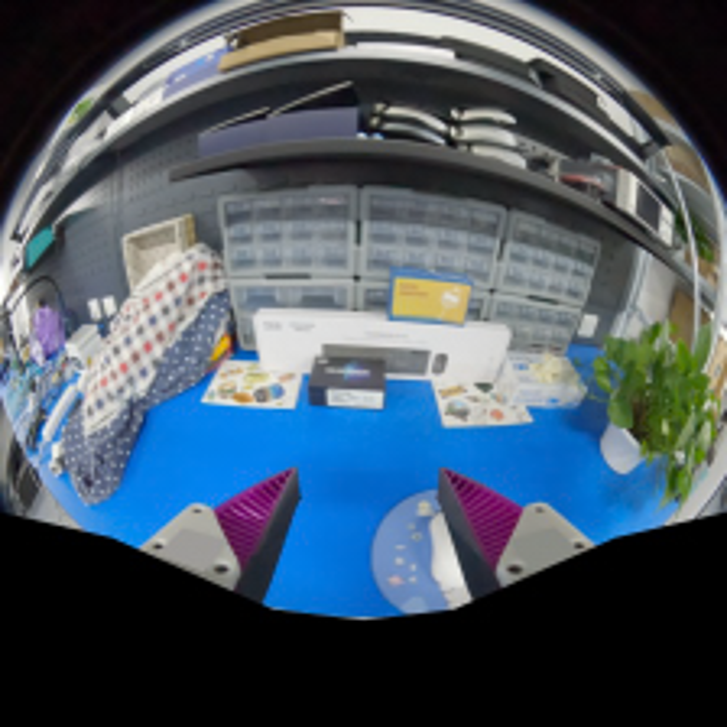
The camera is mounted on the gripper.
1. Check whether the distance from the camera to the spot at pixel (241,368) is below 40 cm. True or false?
False.
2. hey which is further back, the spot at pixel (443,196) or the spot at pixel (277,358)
The spot at pixel (277,358).
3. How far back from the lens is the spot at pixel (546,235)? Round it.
Roughly 46 cm.
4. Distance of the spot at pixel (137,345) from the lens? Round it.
Roughly 44 cm.
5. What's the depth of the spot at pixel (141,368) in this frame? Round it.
Roughly 45 cm.
